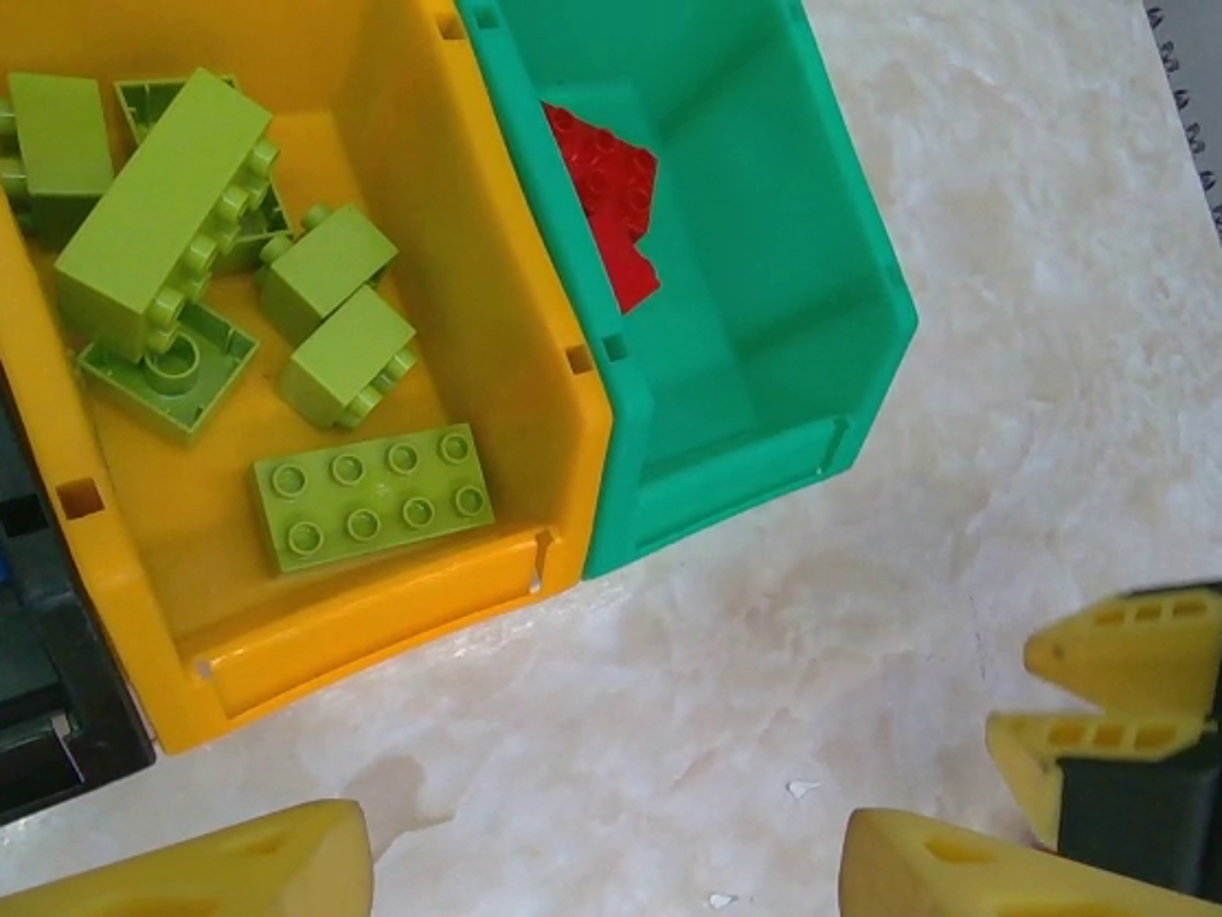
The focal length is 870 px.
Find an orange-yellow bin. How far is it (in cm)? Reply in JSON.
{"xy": [374, 88], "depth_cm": 24.2}
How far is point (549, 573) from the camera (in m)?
0.247
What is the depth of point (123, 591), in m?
0.164
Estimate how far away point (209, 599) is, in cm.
23.6
